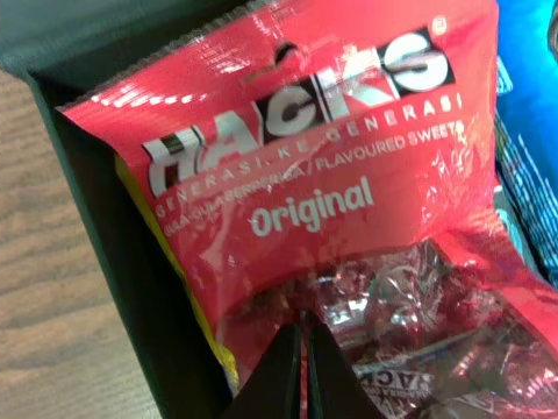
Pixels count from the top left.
Q: distance camera the point at [111, 113]
In millimeters, please.
A: 100 millimeters
Q: please estimate depth for the point at [331, 96]
In millimeters, please.
A: 97 millimeters
Q: Depth reading at the point at [92, 251], in millimeters?
A: 176 millimeters
Q: Q: distance between the point at [92, 251] and the point at [331, 96], in millimeters?
A: 135 millimeters
Q: Range to the point at [37, 132], in millimeters?
A: 181 millimeters
Q: Estimate how far the point at [37, 132] lies from the point at [65, 69] in the physical scene. In millimeters, please.
A: 93 millimeters
Q: At what distance from the camera does the point at [415, 305] appear, in millimeters?
A: 95 millimeters
